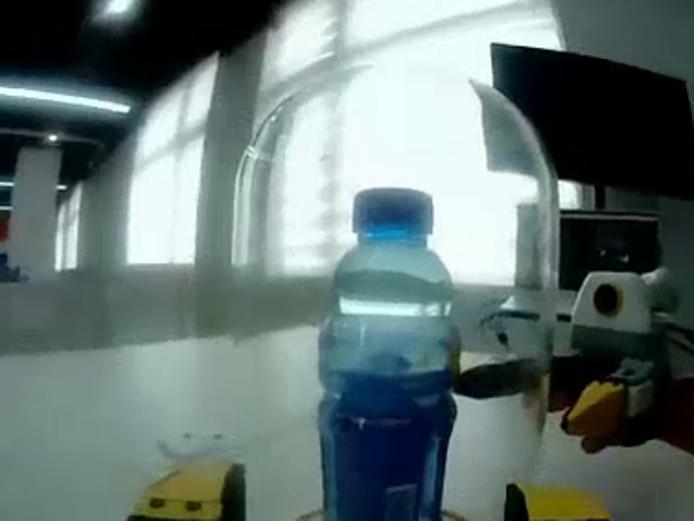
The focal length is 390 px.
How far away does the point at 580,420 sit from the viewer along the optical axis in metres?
0.143

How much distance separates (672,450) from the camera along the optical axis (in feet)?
0.948

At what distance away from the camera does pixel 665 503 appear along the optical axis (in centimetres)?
20.5

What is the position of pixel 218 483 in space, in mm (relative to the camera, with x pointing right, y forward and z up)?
(-36, 87, -57)

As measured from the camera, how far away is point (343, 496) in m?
0.162

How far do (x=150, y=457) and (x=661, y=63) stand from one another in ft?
5.701

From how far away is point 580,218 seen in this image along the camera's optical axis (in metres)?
0.927

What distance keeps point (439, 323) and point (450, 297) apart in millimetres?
15

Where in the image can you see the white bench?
(6, 450)

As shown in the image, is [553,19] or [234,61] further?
[234,61]

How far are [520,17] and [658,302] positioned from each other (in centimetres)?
162.3

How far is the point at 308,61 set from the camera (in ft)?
7.178

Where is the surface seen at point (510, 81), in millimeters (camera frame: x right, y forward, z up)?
(409, 881, 480)

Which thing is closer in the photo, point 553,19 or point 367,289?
point 367,289

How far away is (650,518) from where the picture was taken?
0.193m

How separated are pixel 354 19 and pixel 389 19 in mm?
266

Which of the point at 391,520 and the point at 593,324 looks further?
the point at 593,324

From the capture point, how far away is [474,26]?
148.3 cm
